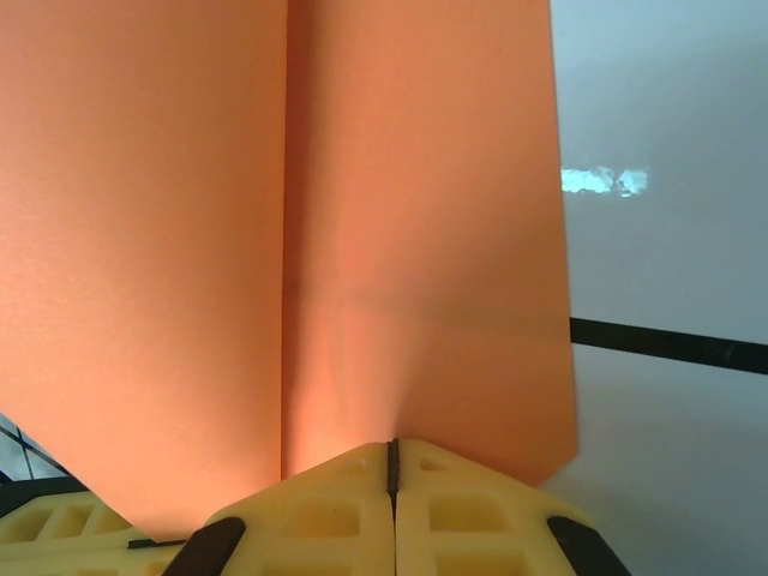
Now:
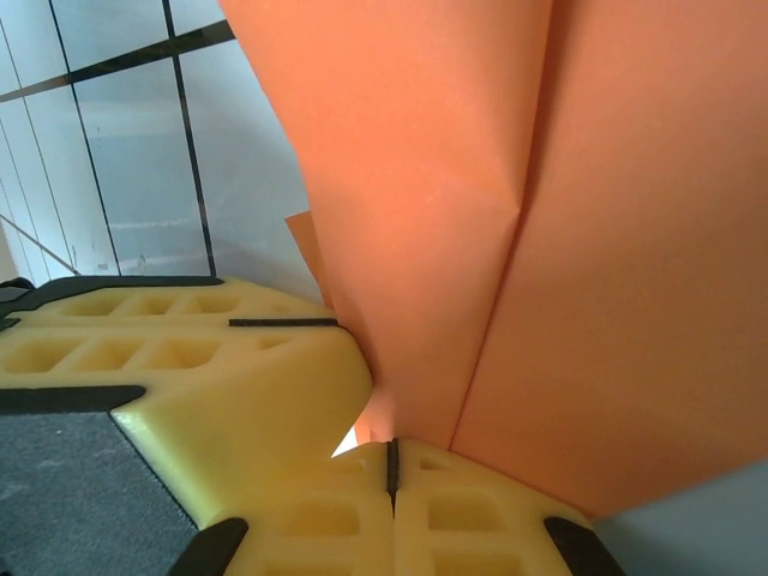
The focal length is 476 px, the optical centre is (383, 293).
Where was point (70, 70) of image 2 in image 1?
out of view
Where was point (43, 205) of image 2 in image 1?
out of view
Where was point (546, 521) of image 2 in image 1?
on the gripper
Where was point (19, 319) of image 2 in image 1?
out of view
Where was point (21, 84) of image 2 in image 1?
out of view
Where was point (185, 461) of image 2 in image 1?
out of view
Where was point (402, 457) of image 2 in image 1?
on the gripper
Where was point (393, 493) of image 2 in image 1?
on the gripper
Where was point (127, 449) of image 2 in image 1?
out of view
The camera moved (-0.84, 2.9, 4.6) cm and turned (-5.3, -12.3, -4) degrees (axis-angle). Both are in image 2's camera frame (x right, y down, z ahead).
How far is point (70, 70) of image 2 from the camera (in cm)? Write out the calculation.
Same point in image 1: out of view, so can't triangulate
Depth by eye ≈ 17.9 cm
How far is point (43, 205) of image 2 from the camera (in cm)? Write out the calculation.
Same point in image 1: out of view, so can't triangulate
Depth by eye ≈ 29.6 cm
